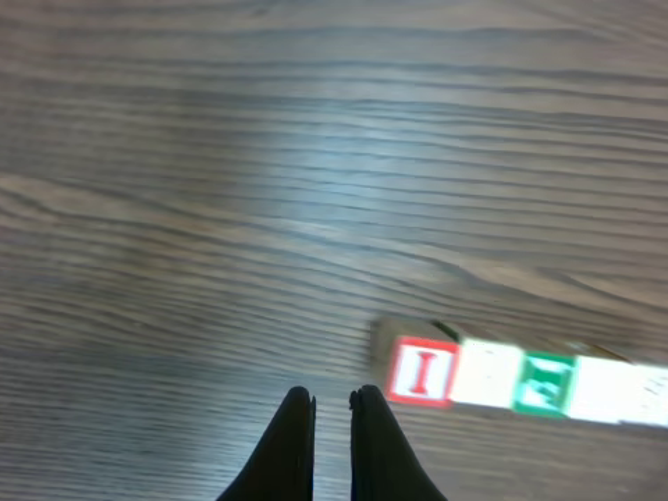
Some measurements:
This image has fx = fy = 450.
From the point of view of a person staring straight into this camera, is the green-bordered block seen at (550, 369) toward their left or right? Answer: left
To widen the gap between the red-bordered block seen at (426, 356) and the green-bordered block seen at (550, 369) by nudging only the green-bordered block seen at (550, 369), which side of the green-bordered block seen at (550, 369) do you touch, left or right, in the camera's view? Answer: left
